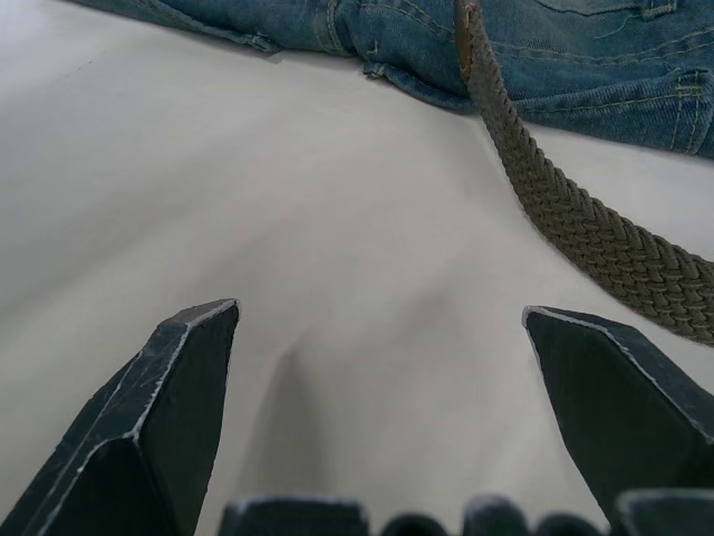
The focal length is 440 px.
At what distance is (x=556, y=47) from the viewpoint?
0.714 feet

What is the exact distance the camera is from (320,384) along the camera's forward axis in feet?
0.396

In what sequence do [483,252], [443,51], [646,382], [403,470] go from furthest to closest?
[443,51] > [483,252] > [403,470] > [646,382]

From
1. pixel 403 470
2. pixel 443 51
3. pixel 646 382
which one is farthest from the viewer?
pixel 443 51

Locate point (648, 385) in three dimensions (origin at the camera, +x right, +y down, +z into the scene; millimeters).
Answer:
(43, 17, 64)

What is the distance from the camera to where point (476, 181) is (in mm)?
181

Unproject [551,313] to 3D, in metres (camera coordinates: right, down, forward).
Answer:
(0.041, 0.009, 0.094)

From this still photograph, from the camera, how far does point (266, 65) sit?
0.233 metres

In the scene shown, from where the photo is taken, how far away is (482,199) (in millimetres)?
174

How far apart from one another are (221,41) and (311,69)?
62mm

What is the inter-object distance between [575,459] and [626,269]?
8.4 cm

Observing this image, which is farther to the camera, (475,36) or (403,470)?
(475,36)

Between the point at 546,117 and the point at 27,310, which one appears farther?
the point at 546,117

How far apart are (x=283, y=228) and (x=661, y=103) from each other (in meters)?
0.169

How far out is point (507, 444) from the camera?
109 mm

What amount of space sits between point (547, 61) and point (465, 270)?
13.1cm

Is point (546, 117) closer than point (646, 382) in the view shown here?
No

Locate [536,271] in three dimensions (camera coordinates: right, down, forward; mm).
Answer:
(60, 0, 150)

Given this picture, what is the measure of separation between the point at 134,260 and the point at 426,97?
0.152 metres

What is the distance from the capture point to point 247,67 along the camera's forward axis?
0.230m

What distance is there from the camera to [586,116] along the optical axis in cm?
19.8

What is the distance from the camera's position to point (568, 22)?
0.748 feet

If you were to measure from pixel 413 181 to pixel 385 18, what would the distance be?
102 mm
